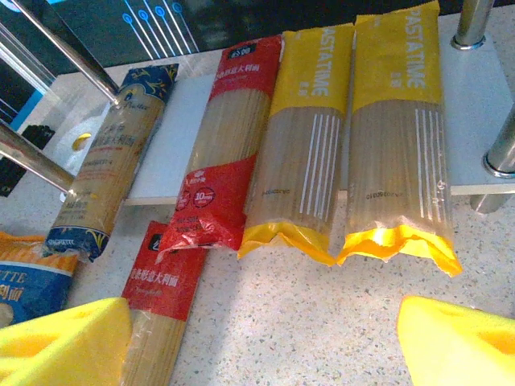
Which side of the long red spaghetti pack seen at (208, 219), right or left in the image, would need padding to protect it from a sideways knock against the long yellow pack seen at (290, 204)?
Right

Suppose the long red spaghetti pack seen at (208, 219) is pushed on its right side, camera view. Does it slide toward the long yellow pack seen at (290, 204)?
No

